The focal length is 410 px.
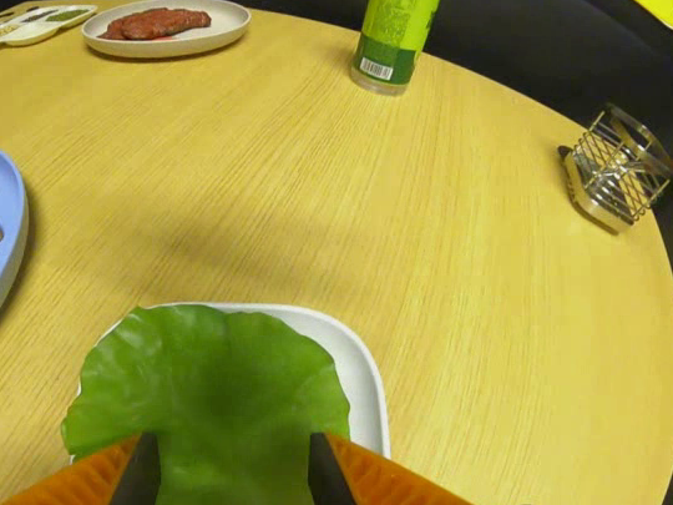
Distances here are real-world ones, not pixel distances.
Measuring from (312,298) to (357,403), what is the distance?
71 millimetres

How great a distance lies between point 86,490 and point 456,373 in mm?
192

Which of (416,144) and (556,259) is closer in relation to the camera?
(556,259)

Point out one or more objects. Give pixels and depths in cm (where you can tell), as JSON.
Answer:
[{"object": "wire basket", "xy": [618, 170]}, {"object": "white tray", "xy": [363, 365], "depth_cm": 19.2}, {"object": "round wooden table", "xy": [494, 291], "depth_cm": 26.1}, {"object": "small plate", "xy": [219, 33]}, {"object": "leaf", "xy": [207, 403], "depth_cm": 15.0}, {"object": "green-labelled bottle", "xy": [396, 16], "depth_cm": 32.7}]

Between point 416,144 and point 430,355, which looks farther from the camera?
point 416,144

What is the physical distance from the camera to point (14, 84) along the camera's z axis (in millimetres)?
306

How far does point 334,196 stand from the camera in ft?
0.918

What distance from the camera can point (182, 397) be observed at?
0.149 metres

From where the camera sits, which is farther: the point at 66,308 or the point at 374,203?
the point at 374,203

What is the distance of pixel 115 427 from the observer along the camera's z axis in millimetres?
133

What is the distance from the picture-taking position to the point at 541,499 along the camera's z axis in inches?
6.84

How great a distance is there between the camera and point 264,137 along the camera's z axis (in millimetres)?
307

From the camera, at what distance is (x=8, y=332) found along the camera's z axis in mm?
161

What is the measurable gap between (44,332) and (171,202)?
0.123 m

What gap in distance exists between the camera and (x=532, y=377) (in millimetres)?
226

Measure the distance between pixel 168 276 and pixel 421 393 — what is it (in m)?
0.156

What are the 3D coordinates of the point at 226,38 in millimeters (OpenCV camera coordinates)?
(-105, -276, 384)

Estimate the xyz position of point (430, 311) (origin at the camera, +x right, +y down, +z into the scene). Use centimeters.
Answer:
(5.7, 3.8, 23.7)
